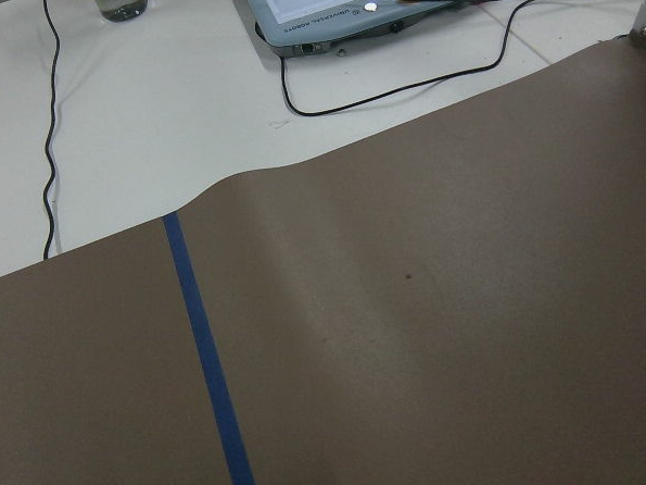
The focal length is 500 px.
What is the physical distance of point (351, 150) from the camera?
35.8 centimetres

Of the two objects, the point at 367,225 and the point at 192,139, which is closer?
the point at 367,225

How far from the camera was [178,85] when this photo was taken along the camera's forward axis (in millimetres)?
612

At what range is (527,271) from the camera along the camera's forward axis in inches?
11.14

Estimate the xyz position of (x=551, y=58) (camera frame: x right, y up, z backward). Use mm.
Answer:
(247, 199, -552)

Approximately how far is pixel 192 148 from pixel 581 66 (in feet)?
1.217

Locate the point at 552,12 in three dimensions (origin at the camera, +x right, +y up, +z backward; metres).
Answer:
(0.269, 0.270, -0.599)

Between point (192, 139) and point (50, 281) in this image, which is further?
point (192, 139)

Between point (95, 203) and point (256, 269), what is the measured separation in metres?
0.285

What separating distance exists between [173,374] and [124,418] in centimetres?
3.2

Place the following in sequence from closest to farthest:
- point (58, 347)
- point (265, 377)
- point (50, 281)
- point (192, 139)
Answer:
point (265, 377) < point (58, 347) < point (50, 281) < point (192, 139)

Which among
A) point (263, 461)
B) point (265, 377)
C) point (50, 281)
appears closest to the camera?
point (263, 461)

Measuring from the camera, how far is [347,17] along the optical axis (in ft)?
1.926

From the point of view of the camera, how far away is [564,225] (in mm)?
298

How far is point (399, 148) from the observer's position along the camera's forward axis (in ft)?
1.159

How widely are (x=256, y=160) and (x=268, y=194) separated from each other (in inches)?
7.30

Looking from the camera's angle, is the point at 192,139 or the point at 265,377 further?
the point at 192,139

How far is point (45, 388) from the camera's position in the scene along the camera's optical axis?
0.919 feet

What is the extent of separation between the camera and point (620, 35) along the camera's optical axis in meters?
0.549

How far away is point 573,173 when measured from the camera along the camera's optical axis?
32.0cm

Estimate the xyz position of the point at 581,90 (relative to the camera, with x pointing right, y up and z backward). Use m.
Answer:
(0.183, 0.107, -0.361)

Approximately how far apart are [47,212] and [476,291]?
439 mm

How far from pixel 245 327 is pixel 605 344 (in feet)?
0.616
